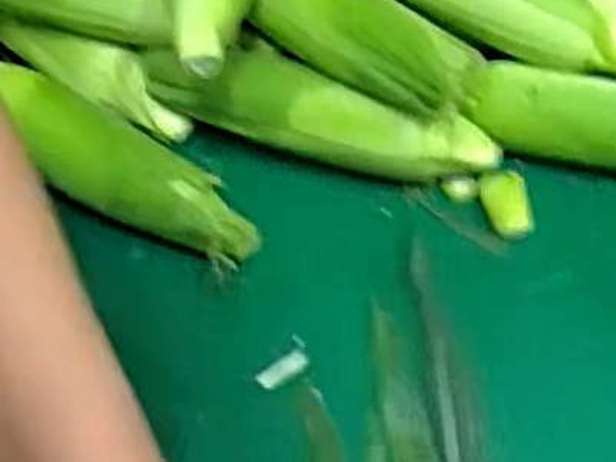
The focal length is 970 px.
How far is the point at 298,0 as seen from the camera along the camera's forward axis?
0.593m

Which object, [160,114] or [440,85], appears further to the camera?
[160,114]

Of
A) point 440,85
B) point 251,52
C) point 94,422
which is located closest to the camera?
point 94,422

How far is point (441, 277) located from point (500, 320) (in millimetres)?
43

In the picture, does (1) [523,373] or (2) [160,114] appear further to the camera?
(2) [160,114]

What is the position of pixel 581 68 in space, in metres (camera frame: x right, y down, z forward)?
(0.168, -0.100, 0.580)

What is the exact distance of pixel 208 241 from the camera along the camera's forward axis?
0.576 meters

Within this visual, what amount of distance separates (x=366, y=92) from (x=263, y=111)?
6.9 centimetres

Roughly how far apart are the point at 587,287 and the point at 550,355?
0.150 ft

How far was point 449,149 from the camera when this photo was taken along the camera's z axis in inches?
22.19

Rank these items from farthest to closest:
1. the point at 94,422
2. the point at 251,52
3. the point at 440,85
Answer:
the point at 251,52
the point at 440,85
the point at 94,422

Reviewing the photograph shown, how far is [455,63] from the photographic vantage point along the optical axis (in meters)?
0.555

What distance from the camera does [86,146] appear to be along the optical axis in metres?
0.588

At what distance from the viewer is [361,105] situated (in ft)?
1.882

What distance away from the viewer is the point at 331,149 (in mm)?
598

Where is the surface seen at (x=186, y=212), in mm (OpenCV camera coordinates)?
(-71, -11, 570)

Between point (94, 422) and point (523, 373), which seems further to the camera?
point (523, 373)

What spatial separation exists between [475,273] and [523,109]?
0.104 metres

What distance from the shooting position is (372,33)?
1.853ft

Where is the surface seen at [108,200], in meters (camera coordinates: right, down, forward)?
(-0.119, -0.019, 0.584)

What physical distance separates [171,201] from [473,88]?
19.3cm

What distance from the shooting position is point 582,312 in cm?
57.0

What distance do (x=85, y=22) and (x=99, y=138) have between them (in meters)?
0.078
